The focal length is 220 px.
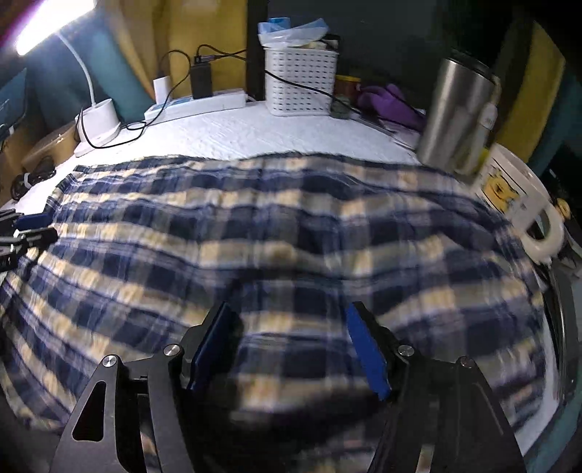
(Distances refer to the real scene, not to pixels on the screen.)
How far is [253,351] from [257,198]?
96 millimetres

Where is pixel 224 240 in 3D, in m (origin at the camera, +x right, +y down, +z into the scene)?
(-0.039, -0.006, 0.132)

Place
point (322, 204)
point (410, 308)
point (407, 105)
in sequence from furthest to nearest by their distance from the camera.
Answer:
point (407, 105) → point (322, 204) → point (410, 308)

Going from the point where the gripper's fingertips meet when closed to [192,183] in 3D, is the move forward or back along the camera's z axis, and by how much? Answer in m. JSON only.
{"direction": "forward", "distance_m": 0.037}

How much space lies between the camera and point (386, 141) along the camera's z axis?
0.270 m

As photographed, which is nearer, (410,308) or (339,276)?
(410,308)

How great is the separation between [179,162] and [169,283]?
13.9 centimetres

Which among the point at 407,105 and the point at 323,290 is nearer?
the point at 323,290

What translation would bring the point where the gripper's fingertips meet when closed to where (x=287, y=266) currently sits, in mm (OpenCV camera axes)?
(-2, -28, -12)

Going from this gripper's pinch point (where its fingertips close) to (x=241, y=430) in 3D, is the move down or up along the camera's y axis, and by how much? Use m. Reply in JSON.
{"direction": "down", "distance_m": 0.044}

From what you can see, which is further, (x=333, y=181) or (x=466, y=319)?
(x=333, y=181)

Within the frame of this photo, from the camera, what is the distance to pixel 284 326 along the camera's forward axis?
0.330 feet

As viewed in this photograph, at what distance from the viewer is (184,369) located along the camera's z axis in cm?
6.5

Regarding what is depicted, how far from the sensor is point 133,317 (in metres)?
0.101

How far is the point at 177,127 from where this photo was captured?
0.936 feet

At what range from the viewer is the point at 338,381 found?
8.6 cm

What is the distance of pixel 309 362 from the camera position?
9.1 cm

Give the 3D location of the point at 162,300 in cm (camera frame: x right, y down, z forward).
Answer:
(-7.2, 2.9, 11.0)

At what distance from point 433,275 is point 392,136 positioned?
0.875ft

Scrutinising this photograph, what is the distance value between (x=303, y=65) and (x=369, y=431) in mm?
385

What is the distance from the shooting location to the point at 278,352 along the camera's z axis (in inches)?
3.65

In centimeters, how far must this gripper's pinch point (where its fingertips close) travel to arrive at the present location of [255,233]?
5.1

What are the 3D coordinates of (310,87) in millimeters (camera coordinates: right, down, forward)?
(30, -236, 264)

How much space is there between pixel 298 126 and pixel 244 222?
218 mm

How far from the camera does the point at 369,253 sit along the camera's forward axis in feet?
0.390

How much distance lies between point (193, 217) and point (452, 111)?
284 mm

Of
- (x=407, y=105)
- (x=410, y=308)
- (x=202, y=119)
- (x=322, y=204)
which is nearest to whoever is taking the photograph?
(x=410, y=308)
